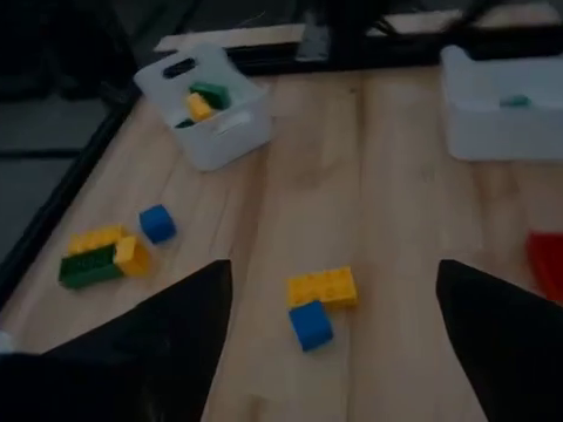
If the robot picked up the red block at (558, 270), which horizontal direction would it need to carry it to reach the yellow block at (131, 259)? left
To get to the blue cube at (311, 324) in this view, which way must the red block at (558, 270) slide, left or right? left
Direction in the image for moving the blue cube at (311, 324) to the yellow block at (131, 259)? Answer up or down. up
